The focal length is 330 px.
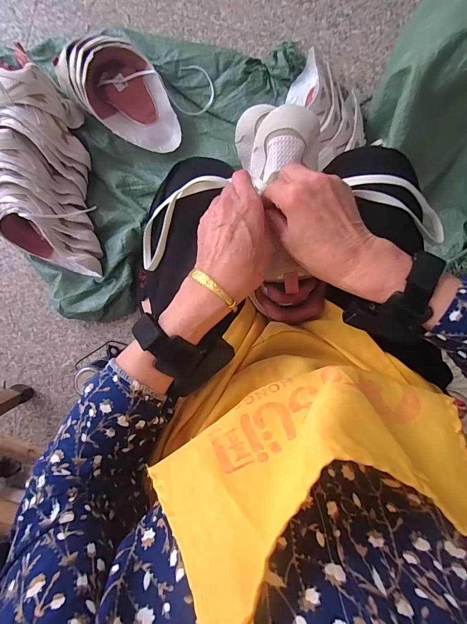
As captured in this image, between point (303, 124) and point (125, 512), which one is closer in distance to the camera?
point (125, 512)

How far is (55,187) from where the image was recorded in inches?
28.33

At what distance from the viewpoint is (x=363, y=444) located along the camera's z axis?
17.8 centimetres

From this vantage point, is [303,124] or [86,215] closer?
[303,124]

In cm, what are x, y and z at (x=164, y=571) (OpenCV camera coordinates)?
(-4.4, 16.5, 21.0)

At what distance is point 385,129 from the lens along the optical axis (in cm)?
68.5

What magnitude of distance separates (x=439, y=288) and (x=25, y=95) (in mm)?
813

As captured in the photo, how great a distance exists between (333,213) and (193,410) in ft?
0.77

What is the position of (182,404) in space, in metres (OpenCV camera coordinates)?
(-0.055, 0.099, 0.352)

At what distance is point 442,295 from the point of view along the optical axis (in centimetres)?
27.1

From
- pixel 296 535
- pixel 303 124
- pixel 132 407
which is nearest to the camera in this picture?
pixel 296 535

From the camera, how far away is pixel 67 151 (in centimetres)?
70.9

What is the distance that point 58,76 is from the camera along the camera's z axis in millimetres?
726

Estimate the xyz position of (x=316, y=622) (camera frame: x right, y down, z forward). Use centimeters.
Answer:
(3.9, 14.6, 15.7)

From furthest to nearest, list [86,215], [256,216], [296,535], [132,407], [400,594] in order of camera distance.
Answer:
1. [86,215]
2. [256,216]
3. [132,407]
4. [296,535]
5. [400,594]

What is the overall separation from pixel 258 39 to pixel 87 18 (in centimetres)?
43.1

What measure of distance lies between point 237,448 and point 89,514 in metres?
0.12

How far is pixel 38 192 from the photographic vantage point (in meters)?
0.68

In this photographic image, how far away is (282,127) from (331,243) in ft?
0.51

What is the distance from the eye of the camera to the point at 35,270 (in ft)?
2.65

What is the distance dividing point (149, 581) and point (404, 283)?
11.21 inches

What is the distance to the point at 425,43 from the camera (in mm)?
591
